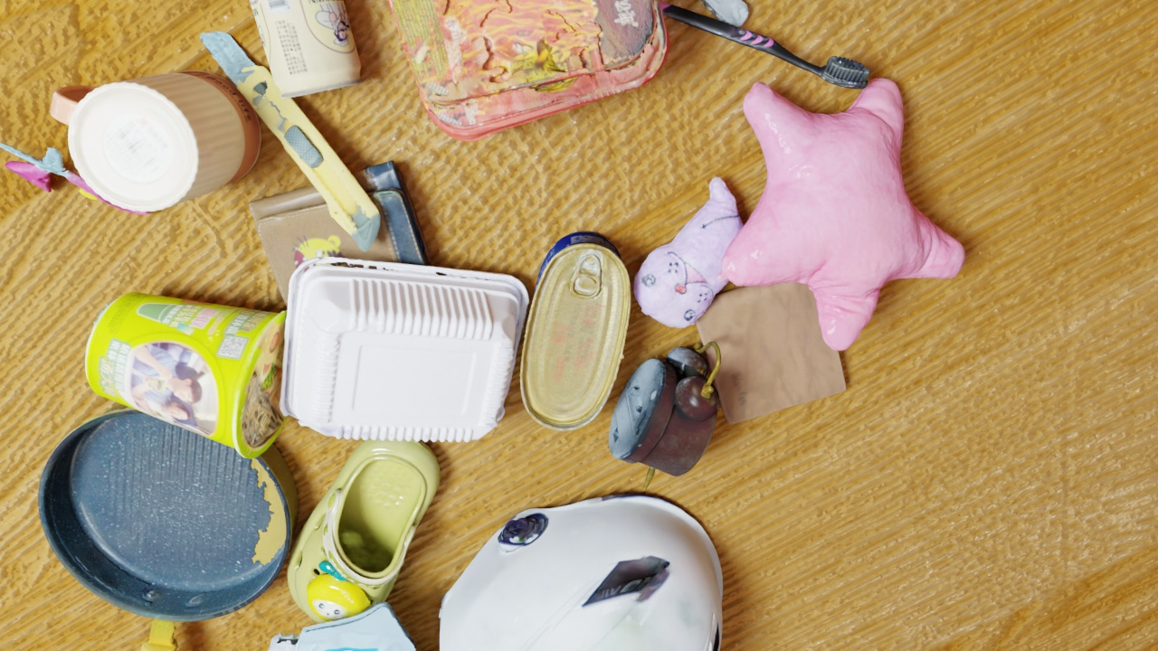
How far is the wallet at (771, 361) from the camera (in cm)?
65.4
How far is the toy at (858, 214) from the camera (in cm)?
58.1
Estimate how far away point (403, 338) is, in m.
0.573
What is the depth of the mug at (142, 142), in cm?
54.5
